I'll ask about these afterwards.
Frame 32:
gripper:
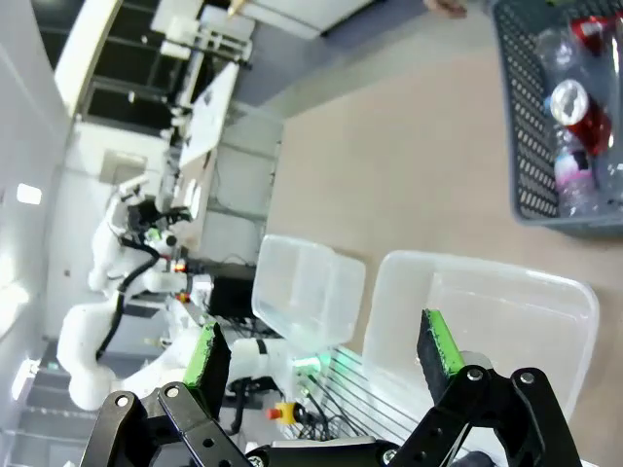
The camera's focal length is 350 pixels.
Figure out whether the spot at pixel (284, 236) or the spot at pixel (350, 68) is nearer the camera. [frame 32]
The spot at pixel (284, 236).
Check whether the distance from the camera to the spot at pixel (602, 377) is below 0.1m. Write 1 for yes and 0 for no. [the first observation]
0
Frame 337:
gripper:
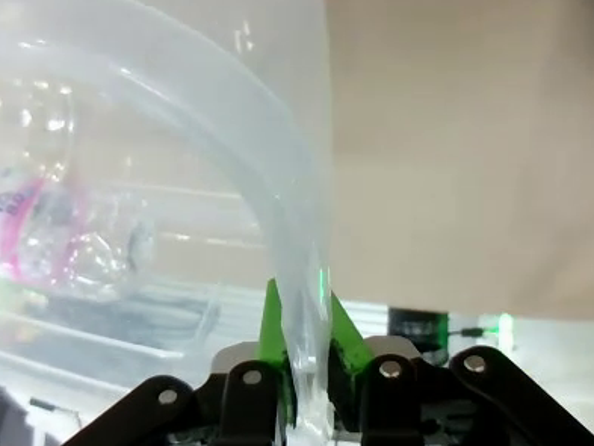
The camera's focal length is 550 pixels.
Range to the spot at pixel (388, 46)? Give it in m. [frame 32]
~2.11m.
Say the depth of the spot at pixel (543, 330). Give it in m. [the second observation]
~0.58m.
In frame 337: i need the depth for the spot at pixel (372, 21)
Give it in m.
~0.28m.
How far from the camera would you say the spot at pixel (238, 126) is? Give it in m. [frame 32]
~3.22m.
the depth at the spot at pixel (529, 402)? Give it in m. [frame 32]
~0.08m.
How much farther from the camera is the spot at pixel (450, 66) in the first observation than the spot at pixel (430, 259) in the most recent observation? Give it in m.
0.15m.
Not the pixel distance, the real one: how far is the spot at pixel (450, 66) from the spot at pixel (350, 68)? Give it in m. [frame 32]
~2.13m.
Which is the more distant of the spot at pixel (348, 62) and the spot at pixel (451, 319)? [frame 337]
The spot at pixel (451, 319).
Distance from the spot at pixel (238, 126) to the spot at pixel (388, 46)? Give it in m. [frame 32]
~1.67m.
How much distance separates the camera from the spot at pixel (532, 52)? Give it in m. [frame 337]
~0.28m.
